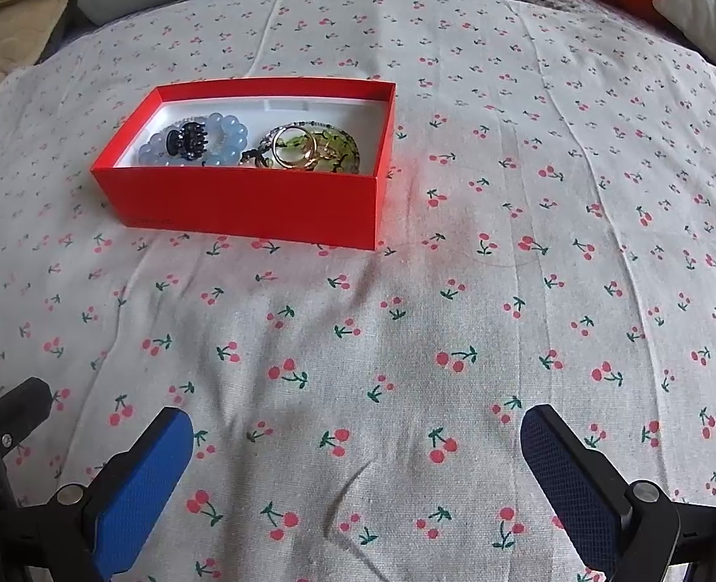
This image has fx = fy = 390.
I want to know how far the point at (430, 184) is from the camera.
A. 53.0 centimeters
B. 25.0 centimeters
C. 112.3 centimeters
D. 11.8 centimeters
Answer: B
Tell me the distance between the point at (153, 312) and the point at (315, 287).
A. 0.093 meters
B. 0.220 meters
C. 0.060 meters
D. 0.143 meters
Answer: A
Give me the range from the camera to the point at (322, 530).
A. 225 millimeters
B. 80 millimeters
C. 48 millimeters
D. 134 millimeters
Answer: D
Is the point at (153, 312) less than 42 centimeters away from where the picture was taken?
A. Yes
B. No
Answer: A
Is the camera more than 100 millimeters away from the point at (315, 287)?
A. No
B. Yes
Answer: B
